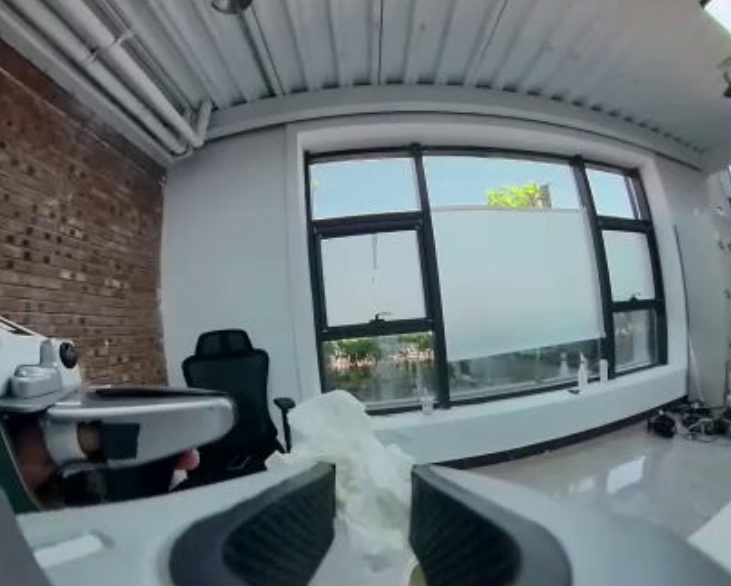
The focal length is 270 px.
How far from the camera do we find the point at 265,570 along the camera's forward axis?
0.05 meters

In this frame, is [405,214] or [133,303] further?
[405,214]

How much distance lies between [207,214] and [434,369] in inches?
82.88

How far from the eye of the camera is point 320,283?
211.5 centimetres

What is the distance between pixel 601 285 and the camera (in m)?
2.10

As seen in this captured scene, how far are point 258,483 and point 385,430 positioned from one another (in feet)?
6.01

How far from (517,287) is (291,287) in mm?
1806

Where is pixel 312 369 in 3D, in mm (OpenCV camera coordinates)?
(-358, 508, 1780)

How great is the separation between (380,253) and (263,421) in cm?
147.7

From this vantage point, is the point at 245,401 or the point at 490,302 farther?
the point at 490,302

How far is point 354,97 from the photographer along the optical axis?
1920 millimetres

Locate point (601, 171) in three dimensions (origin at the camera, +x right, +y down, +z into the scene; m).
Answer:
(2.504, -1.405, 2.340)

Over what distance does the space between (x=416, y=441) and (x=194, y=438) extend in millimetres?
1841

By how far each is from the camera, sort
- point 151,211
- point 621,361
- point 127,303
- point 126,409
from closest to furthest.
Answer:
point 126,409, point 127,303, point 151,211, point 621,361

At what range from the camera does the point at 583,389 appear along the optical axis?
6.085 feet

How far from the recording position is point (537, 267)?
2164 millimetres

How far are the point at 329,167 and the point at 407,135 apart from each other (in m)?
0.70

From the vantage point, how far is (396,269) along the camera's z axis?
2.16 meters

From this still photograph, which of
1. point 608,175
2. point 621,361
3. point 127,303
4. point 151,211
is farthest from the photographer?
point 608,175

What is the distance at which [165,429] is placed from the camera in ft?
0.41

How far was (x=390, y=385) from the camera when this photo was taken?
6.723ft

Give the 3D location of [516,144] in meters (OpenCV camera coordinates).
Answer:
(1.344, -1.395, 2.213)

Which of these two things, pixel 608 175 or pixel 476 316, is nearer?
pixel 476 316
